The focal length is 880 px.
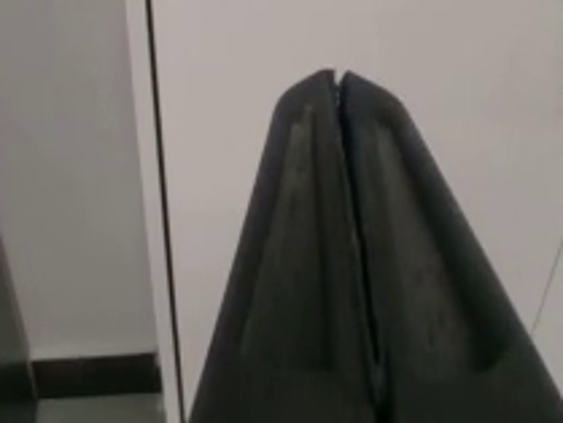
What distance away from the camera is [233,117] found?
0.429m

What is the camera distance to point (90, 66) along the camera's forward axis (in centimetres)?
70.9

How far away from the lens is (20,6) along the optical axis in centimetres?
66.8

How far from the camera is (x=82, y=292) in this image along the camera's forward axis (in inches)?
35.57

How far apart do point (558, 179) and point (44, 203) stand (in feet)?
1.585

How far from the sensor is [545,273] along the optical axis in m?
0.552

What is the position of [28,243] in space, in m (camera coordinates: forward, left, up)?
(0.843, 0.239, -0.029)

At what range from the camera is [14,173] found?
78.0 cm

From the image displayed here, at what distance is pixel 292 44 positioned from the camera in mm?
404

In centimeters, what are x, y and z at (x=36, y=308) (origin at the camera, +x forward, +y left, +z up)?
(91.2, 24.9, -9.7)

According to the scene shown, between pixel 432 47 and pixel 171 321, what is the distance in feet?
0.756

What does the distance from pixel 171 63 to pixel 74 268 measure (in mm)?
513

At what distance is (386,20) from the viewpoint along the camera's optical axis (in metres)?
0.403

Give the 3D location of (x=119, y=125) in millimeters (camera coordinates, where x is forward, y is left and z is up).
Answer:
(754, 138, 74)

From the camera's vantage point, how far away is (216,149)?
44.2cm
